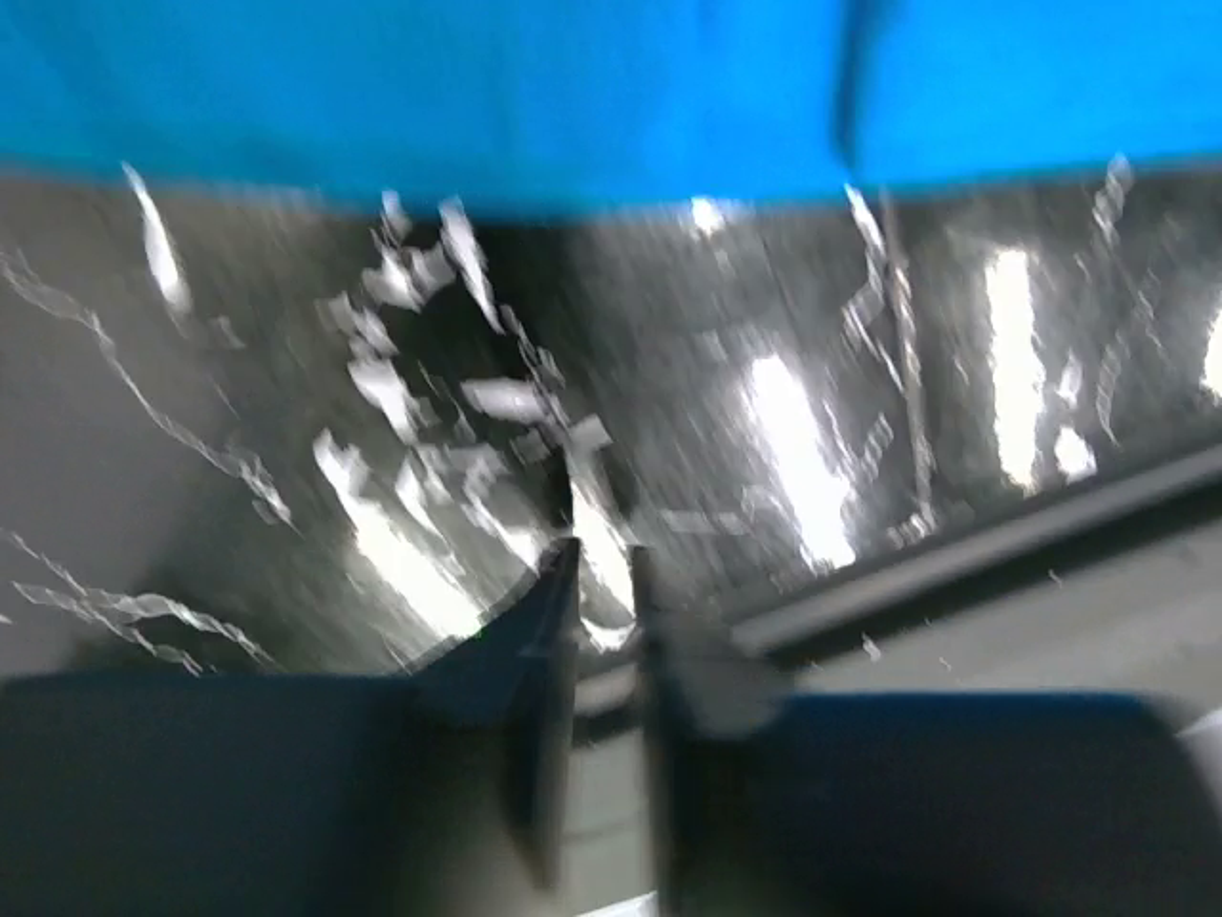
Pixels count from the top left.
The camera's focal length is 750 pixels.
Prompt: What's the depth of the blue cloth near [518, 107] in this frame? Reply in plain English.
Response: The camera is 0.094 meters from the blue cloth near [518, 107].

